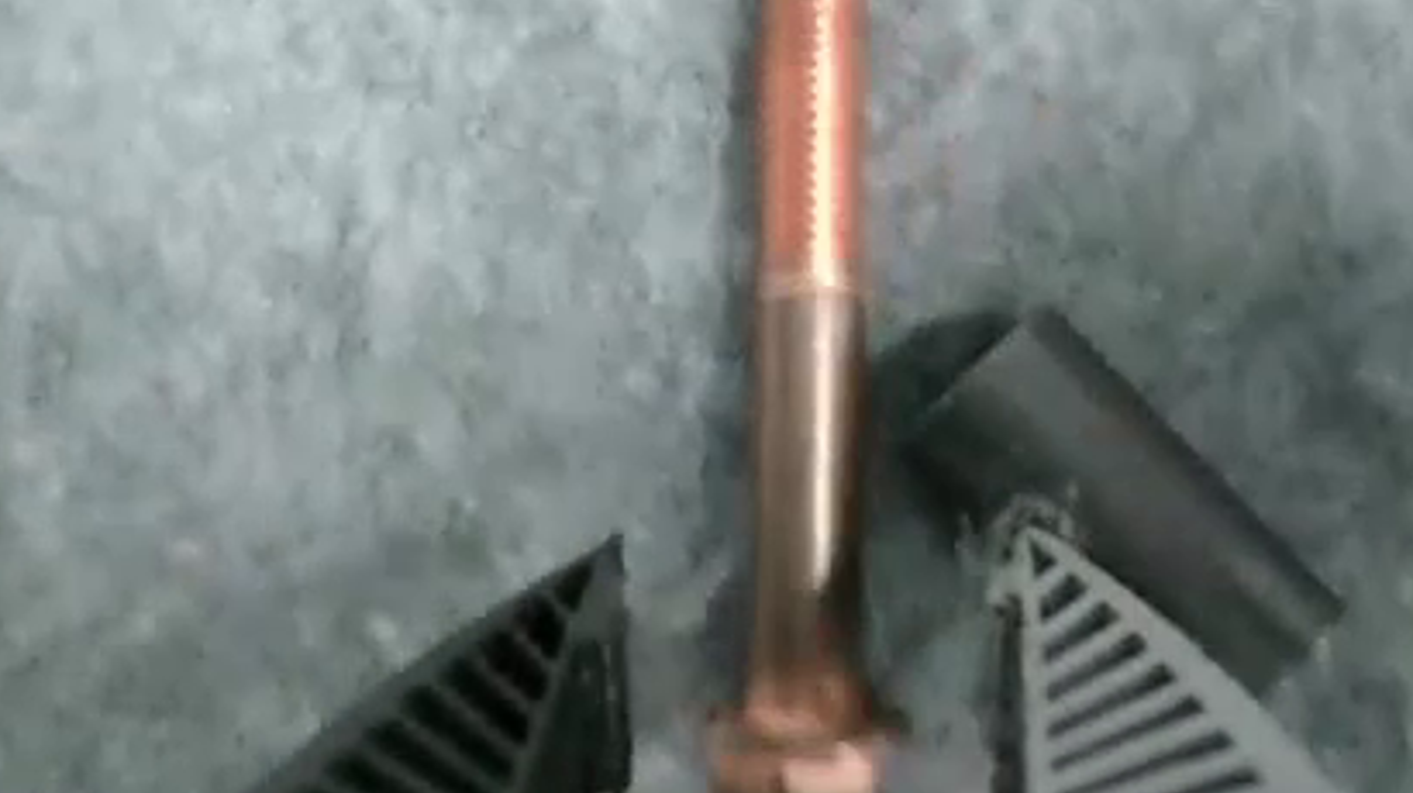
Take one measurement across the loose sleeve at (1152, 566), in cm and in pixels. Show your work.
Real size ≈ 3.4 cm
Edge pixels: (952, 366), (1269, 683)
Size in the image = √((1269 - 952)² + (683 - 366)²) = 448 px
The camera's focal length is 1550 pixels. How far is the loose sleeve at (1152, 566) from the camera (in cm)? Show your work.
Distance from the camera = focal length · real size / size in the image = 1550 · 3.4 / 448 = 11.8 cm
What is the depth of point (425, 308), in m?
0.145
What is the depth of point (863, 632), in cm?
13.0
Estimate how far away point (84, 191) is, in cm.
15.2
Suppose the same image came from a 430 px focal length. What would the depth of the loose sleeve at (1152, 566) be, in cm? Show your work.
Distance from the camera = focal length · real size / size in the image = 430 · 3.4 / 448 = 3.3 cm
